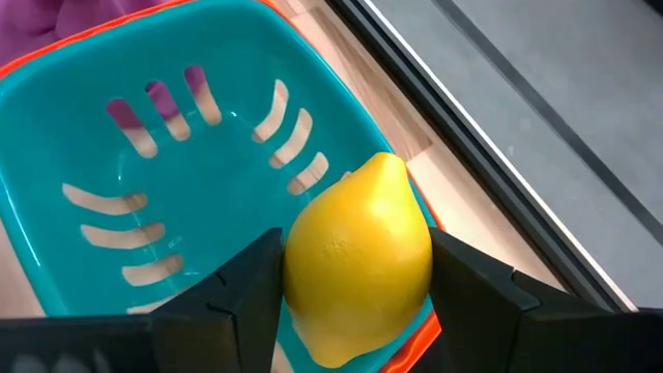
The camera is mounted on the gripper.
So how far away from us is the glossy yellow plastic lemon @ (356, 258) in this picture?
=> 3.3in.
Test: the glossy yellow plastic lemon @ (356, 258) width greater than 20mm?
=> Yes.
